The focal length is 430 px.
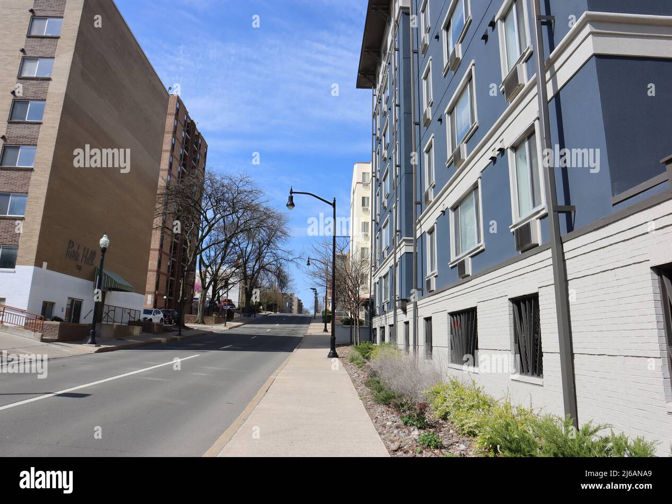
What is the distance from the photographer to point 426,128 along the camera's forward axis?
16471 millimetres

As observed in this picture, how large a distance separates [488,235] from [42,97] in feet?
95.2

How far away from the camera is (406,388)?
895 cm

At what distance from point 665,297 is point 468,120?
8203mm

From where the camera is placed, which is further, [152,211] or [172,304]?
[172,304]

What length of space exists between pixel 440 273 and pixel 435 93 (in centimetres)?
645

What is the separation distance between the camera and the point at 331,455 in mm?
5488

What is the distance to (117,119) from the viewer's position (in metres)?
33.5

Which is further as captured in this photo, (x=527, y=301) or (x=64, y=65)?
(x=64, y=65)

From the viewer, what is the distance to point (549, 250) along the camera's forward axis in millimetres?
6897

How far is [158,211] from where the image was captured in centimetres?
4555

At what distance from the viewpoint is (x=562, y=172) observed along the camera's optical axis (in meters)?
6.76

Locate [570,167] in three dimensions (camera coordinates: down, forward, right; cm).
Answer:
(-129, 659, 358)

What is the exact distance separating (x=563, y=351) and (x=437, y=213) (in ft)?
28.9

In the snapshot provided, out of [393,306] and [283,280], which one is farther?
[283,280]

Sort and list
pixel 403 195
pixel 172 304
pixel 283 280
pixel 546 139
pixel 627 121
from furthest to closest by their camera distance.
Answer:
pixel 172 304, pixel 283 280, pixel 403 195, pixel 546 139, pixel 627 121

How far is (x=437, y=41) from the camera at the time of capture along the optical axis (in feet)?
49.6

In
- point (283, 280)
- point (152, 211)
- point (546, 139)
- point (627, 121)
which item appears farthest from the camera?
point (283, 280)

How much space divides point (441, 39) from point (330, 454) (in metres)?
13.7

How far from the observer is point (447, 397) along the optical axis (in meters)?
7.76

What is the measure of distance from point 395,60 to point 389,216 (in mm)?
8402

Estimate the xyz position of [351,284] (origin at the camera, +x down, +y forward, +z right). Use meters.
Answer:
(2.74, 35.78, 1.31)

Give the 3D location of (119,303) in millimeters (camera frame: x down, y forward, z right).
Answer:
(4314, 35770, -17952)
